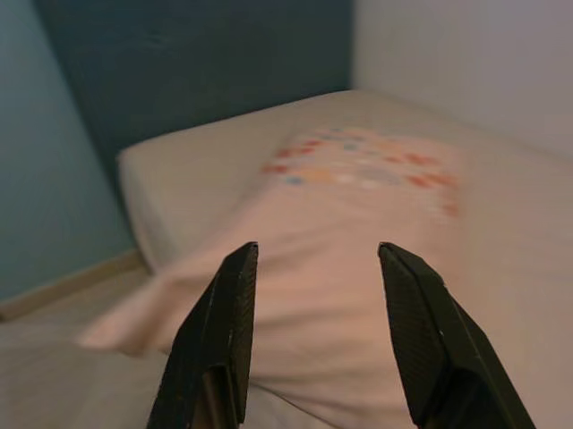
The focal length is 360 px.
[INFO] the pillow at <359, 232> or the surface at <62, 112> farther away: surface at <62, 112>
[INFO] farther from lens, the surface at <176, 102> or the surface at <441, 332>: surface at <176, 102>
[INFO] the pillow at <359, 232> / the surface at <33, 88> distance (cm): 84.5
